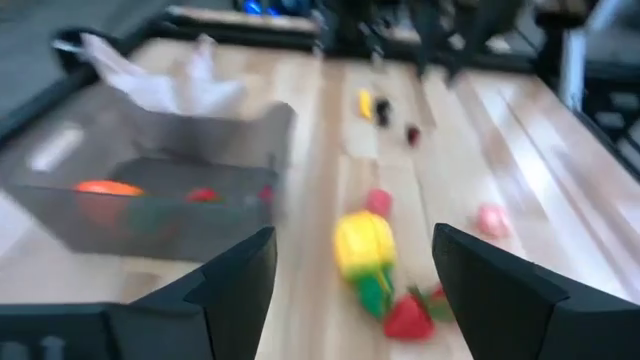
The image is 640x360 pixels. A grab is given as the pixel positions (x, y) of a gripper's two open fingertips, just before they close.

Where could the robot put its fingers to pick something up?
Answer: [[369, 114], [396, 112]]

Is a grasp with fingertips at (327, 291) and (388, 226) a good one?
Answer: Yes

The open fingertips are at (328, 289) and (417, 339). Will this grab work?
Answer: No

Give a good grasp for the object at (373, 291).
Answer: [[335, 296], [399, 238]]

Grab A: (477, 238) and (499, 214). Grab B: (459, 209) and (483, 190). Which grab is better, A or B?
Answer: A

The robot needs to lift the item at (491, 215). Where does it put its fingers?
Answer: [[456, 204], [523, 250]]

